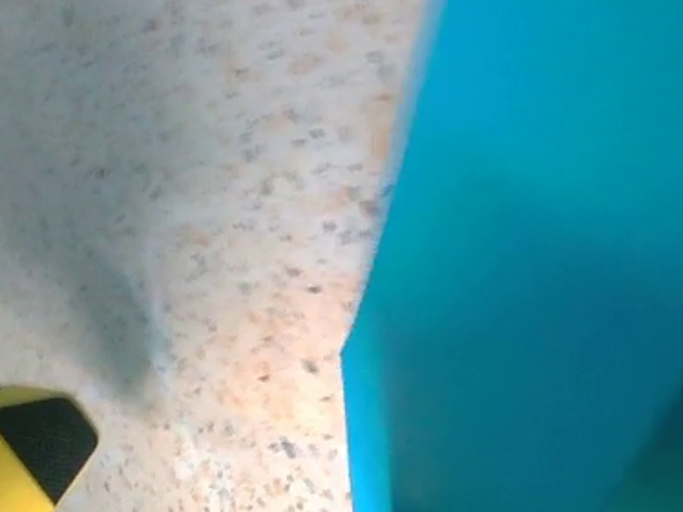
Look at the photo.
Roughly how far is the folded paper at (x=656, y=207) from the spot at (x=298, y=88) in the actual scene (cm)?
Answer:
7.7 centimetres
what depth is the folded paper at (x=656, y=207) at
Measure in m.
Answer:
0.054 metres
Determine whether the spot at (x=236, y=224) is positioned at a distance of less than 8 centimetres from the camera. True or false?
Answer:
False
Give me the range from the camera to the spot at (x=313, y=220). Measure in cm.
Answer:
12.7 centimetres
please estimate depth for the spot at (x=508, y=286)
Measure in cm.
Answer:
7.2 centimetres
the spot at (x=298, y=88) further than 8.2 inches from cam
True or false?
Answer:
False
